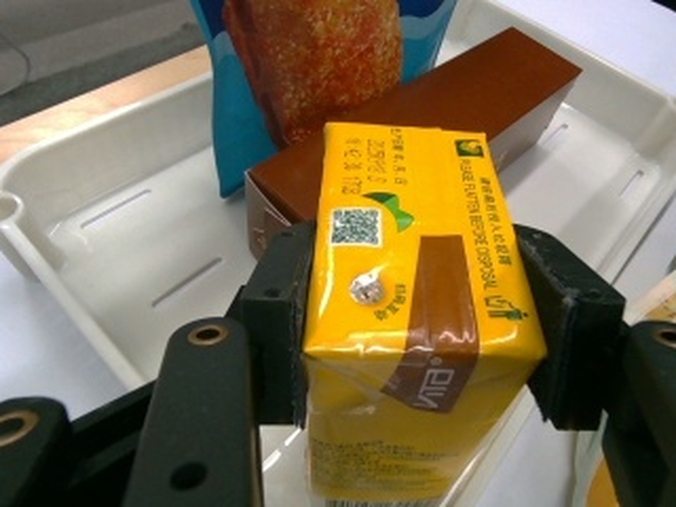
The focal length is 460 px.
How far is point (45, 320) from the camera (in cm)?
18.4
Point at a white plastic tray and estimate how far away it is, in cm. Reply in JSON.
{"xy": [104, 214], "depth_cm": 21.3}
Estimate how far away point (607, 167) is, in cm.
28.4
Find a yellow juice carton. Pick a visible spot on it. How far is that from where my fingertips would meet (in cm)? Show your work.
Where the fingertips would meet: pixel (403, 261), depth ~ 11.2 cm
Yellow juice carton: pixel (423, 339), depth ~ 7.3 cm
Ahead = object depth - fingertip depth = 7.3 - 11.2 = -3.9 cm
Right of the fingertips ~ 0.0 cm
Down from the fingertips ~ 1.2 cm
Straight-line distance = sqrt(ahead**2 + right**2 + down**2) = sqrt((-3.9)**2 + 0.0**2 + 1.2**2) = 4.1 cm
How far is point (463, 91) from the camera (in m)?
0.215
